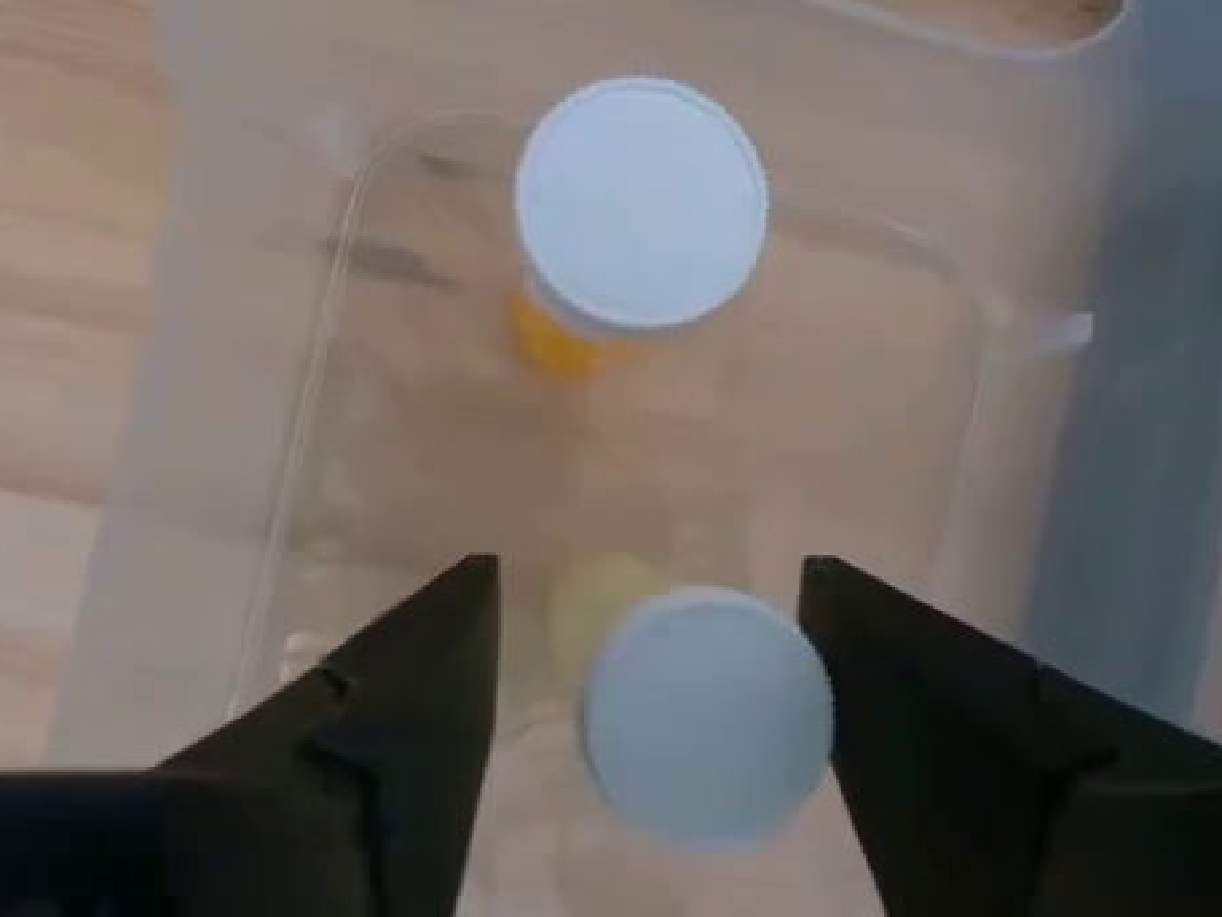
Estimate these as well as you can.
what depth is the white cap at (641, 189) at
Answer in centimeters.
9.1
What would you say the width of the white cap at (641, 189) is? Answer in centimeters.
2.7
